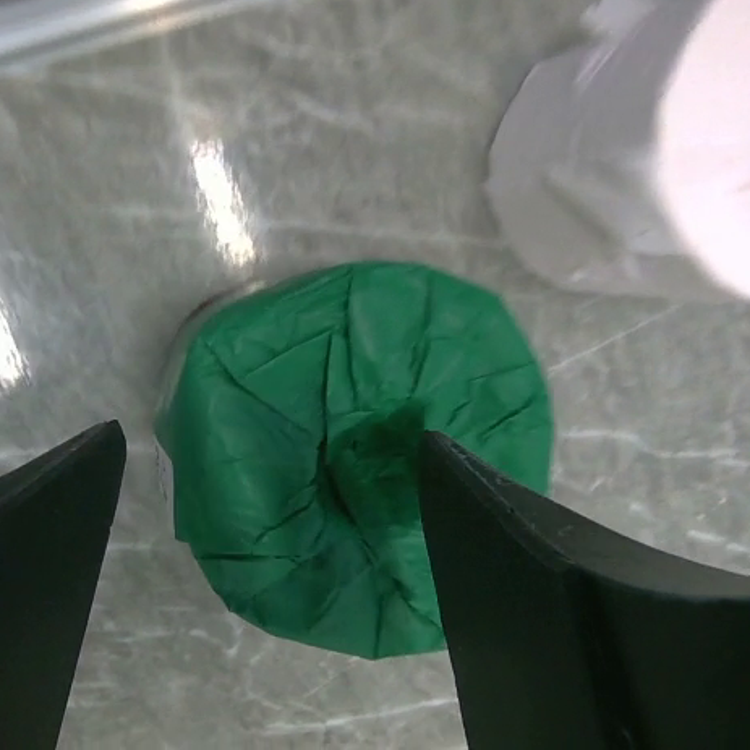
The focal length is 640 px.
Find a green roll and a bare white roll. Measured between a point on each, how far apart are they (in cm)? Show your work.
Green roll: pixel (306, 386), depth: about 14.2 cm
Bare white roll: pixel (653, 154), depth: about 19.0 cm
Offset in the image plane: about 12.6 cm
Depth offset = 19.0 - 14.2 = 4.8 cm
Distance = sqrt(offset in the image plane^2 + depth offset^2) = sqrt(12.6^2 + 4.8^2) = 13.5 cm
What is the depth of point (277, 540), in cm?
14.3
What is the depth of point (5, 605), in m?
0.090
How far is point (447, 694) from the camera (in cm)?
32.1
